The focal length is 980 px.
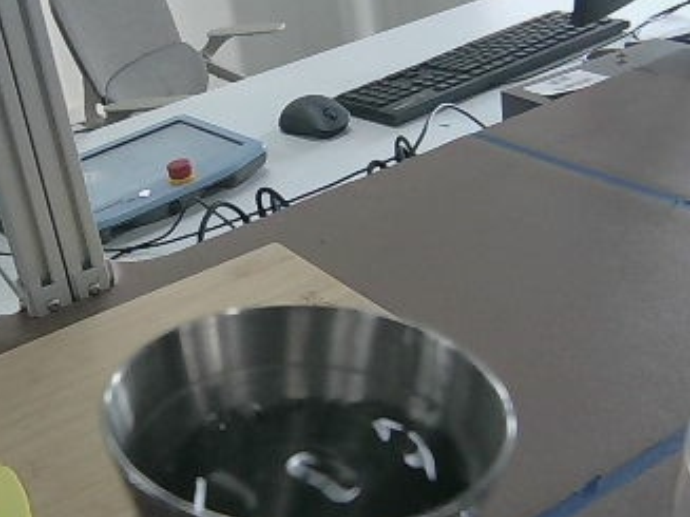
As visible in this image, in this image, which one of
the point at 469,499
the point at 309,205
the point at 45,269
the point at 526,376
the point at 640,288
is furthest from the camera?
the point at 309,205

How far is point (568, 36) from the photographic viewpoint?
1.430m

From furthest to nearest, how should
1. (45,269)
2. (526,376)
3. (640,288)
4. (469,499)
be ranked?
(45,269) → (640,288) → (526,376) → (469,499)

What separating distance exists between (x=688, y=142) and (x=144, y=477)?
2.401 ft

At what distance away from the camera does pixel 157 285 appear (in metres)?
0.718

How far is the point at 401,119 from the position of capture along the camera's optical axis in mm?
1270

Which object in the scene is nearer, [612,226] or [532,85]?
[612,226]

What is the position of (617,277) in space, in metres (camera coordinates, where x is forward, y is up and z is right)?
(0.659, -0.011, 0.173)

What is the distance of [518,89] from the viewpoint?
3.715 ft

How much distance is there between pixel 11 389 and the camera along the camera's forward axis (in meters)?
0.597

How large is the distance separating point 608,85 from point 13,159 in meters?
0.590

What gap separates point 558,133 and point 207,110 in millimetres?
678

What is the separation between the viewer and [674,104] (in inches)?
35.85

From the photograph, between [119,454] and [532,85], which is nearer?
[119,454]

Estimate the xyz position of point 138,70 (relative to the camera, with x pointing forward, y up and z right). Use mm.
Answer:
(2213, 434, -475)

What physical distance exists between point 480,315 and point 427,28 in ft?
3.651

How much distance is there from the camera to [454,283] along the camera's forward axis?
0.680 metres

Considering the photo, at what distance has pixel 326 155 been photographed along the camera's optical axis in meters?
1.207

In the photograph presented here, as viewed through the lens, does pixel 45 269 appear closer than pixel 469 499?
No

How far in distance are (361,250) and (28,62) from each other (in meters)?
0.278

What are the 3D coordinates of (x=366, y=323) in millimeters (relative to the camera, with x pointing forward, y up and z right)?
(216, -14, 4)

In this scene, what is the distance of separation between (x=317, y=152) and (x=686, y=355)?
0.703 m

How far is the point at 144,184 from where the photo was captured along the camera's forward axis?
1.128 metres
